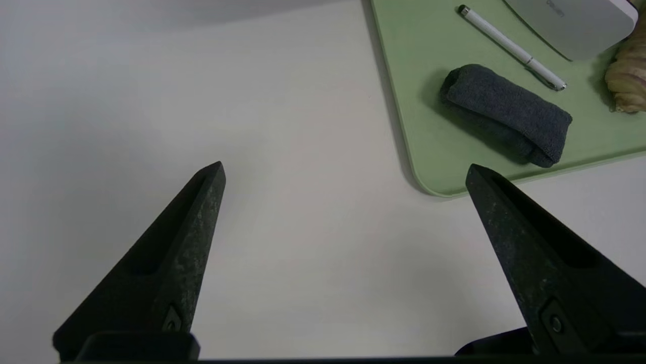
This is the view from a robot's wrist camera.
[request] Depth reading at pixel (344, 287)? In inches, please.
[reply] approximately 12.4 in
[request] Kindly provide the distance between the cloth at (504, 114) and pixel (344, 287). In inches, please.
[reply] approximately 8.6 in
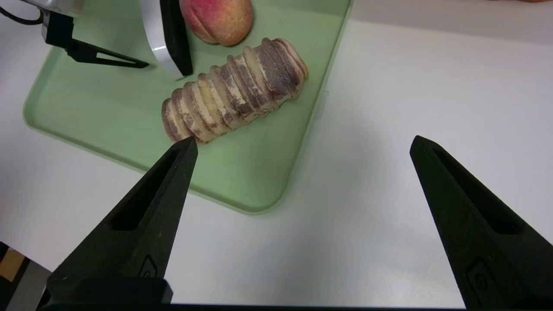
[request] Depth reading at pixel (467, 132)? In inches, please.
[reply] approximately 9.5 in
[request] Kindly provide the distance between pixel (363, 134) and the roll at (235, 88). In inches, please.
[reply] approximately 5.0 in
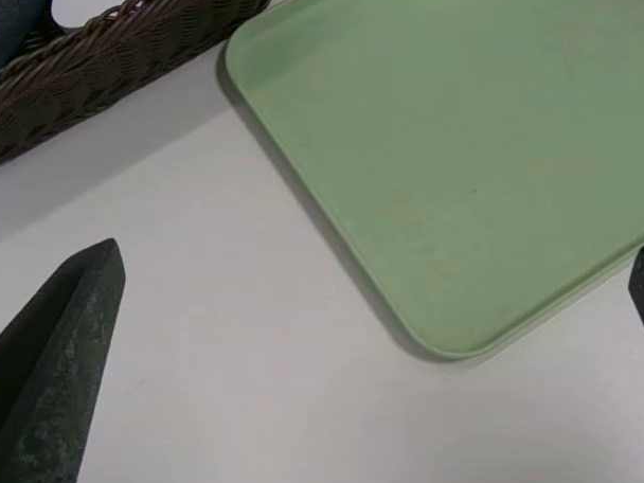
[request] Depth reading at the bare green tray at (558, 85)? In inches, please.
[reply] approximately 17.7 in
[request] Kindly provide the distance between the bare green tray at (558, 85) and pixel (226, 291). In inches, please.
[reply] approximately 9.9 in
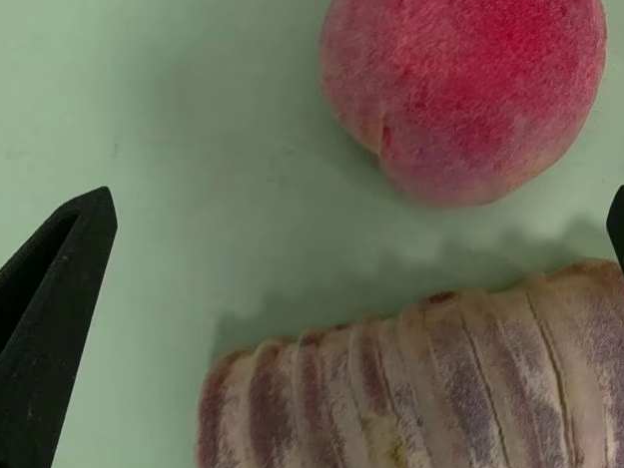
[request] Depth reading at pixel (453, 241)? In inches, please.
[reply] approximately 8.1 in
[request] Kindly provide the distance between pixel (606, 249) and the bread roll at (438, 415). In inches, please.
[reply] approximately 3.2 in
